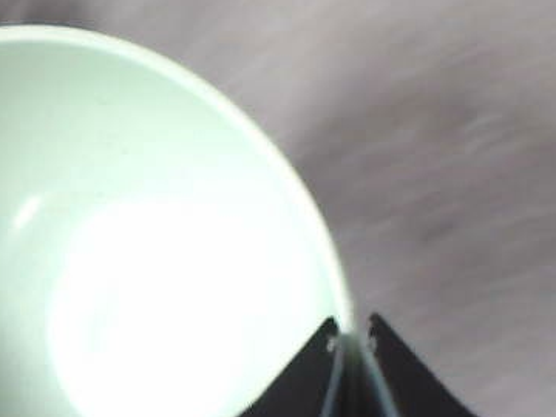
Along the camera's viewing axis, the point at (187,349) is 18.1 centimeters out.
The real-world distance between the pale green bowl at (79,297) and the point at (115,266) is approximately 1.3 centimeters.
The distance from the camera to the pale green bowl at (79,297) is 19.2 centimeters.
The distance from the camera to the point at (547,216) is 25.4 centimeters.
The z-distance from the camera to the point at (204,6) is 33.5 centimeters.
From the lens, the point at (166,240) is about 18.4 centimeters away.
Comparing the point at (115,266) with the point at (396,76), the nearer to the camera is the point at (115,266).
